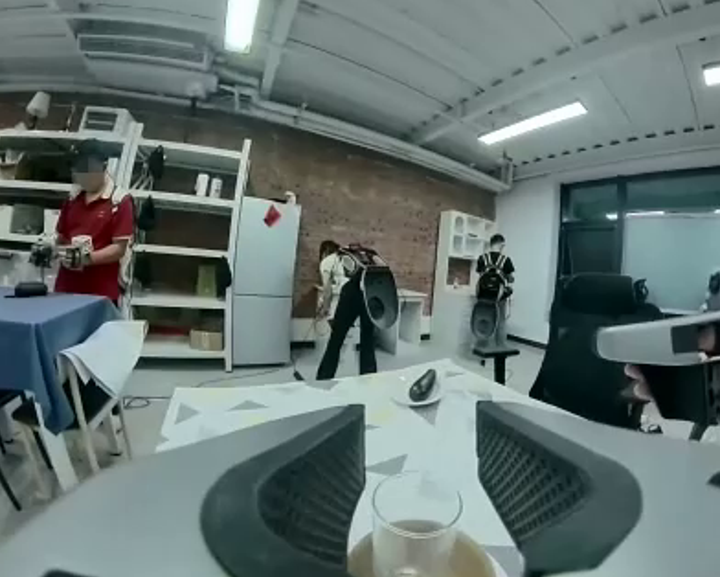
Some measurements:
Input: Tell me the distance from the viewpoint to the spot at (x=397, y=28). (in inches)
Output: Estimated at 65.3in.
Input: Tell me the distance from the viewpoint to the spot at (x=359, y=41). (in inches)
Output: Estimated at 73.8in.
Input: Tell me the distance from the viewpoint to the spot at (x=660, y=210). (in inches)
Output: Estimated at 86.1in.
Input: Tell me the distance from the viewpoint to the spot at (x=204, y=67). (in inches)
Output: Estimated at 77.7in.
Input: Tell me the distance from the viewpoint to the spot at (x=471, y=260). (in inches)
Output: Estimated at 159.6in.
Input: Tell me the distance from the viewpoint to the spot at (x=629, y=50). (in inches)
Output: Estimated at 36.7in.
